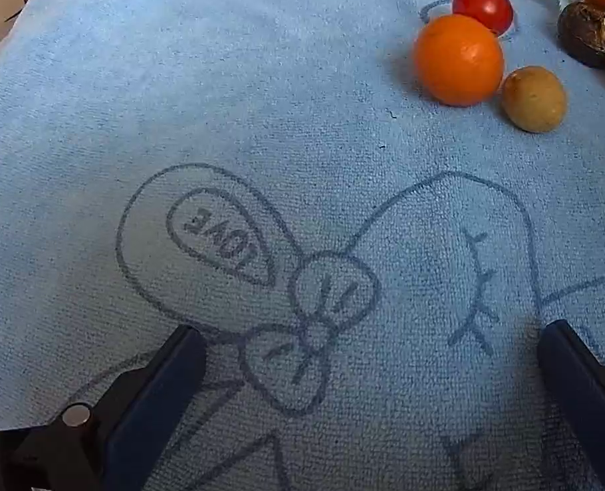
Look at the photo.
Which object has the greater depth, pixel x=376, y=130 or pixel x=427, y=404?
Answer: Pixel x=376, y=130 is the farther one.
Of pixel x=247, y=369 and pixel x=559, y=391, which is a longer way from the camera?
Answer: pixel x=247, y=369
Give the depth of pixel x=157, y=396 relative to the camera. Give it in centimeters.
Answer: Maybe 8.8 centimeters.
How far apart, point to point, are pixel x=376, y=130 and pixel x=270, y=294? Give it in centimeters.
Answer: They're about 7.6 centimeters apart.
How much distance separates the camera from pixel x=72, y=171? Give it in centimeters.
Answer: About 16.0 centimeters.
